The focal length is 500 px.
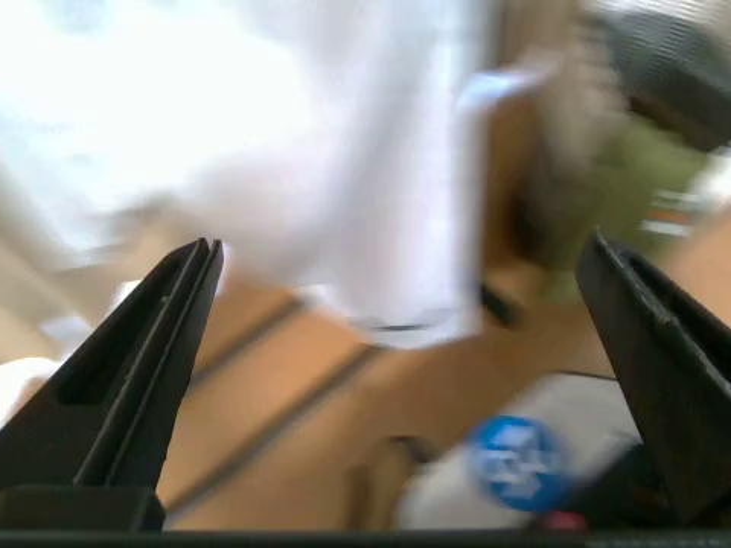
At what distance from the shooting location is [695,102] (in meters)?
0.959

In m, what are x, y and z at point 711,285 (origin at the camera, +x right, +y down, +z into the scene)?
(0.679, 0.023, 0.982)

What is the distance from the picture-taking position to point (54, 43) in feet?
0.955

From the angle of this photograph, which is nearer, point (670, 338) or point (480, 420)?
point (670, 338)

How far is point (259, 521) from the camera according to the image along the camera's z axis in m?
0.790

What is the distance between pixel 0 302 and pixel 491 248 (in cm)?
84.3

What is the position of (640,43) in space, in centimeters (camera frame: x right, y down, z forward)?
(51.0, -42.9, 92.9)

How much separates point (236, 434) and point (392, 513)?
28.8cm

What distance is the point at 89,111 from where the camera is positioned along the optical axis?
1.072 ft

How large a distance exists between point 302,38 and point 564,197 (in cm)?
58.0

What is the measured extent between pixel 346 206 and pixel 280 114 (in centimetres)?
9.4

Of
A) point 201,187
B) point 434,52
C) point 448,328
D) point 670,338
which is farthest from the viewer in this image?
point 448,328

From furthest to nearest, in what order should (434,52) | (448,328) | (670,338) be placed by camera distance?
(448,328) → (434,52) → (670,338)

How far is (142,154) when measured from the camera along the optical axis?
349mm

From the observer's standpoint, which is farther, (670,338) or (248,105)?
(248,105)

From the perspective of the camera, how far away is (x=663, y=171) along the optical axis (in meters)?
0.549

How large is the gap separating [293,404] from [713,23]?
1009 millimetres

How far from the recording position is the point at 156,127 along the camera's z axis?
329 millimetres

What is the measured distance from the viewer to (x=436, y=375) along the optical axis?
0.898 metres

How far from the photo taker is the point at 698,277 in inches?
38.96

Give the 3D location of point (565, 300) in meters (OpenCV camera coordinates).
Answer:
(0.383, 0.051, 0.964)

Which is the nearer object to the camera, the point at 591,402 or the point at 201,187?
the point at 201,187

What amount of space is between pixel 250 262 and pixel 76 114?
0.164m
